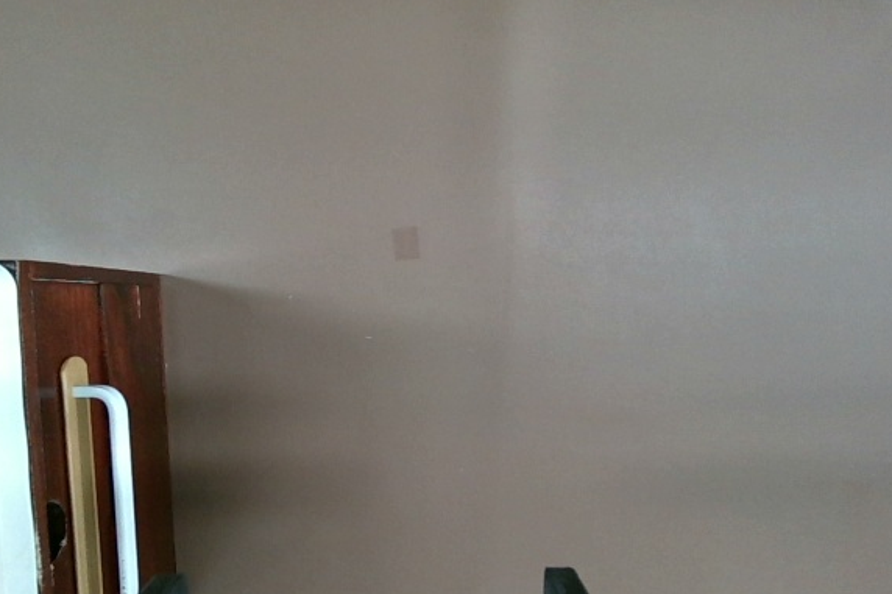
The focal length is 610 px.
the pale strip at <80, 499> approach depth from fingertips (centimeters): 24.2
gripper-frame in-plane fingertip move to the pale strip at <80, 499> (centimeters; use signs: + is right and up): [-21.2, -8.6]
